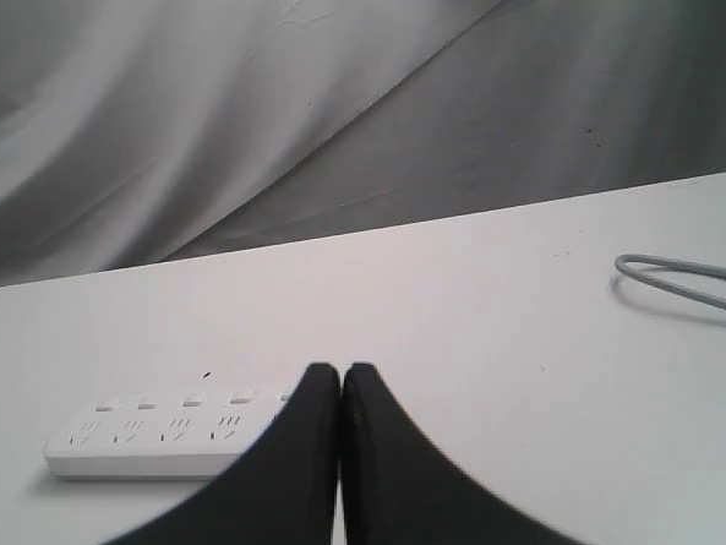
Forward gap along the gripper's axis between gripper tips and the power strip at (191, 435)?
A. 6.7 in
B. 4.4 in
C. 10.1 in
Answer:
C. 10.1 in
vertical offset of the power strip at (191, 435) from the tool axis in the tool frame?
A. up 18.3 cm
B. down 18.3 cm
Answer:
B. down 18.3 cm
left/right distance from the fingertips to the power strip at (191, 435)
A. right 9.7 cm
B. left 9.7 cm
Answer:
B. left 9.7 cm
